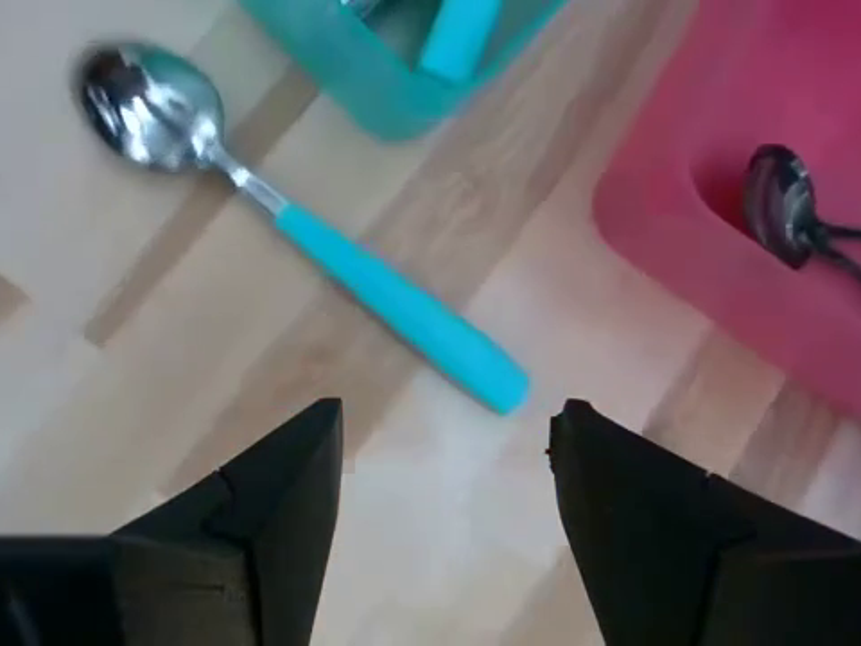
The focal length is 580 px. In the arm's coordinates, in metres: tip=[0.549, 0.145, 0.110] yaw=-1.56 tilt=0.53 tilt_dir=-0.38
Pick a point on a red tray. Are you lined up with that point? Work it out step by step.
Red tray: pixel (815, 234)
Where the gripper would land: (356, 412)
Gap right in the image ≈ 0.186 m
Gap up in the image ≈ 0.072 m
Image right, in the arm's axes = (cos(yaw), sin(yaw)) = (cos(-1.56), sin(-1.56)) = (0.011, -1.000)
Image up, in the arm's axes = (-sin(yaw), cos(yaw)) = (1.000, 0.011)
Move = gap right × image right + gap up × image up = 0.186 × (0.011, -1.000) + 0.072 × (1.000, 0.011) = (0.074, -0.185) m
New position = tip + move = (0.549, 0.145) + (0.074, -0.185) = (0.623, -0.040) m
Distance to move = √(0.074² + (-0.185)²) = 0.199 m
Lined up (within 0.02 m)? 0.199 ≥ 0.02, so no
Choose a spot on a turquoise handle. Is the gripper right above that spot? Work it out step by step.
Turquoise handle: pixel (295, 226)
Where the gripper would land: (356, 412)
Gap right in the image ≈ -0.023 m
Gap up in the image ≈ 0.064 m
Image right, in the arm's axes = (cos(yaw), sin(yaw)) = (cos(-1.56), sin(-1.56)) = (0.011, -1.000)
Image up, in the arm's axes = (-sin(yaw), cos(yaw)) = (1.000, 0.011)
Move = gap right × image right + gap up × image up = -0.023 × (0.011, -1.000) + 0.064 × (1.000, 0.011) = (0.064, 0.024) m
New position = tip + move = (0.549, 0.145) + (0.064, 0.024) = (0.613, 0.169) m
Distance to move = √(0.064² + 0.024²) = 0.068 m
Lined up (within 0.02 m)? 0.068 ≥ 0.02, so no
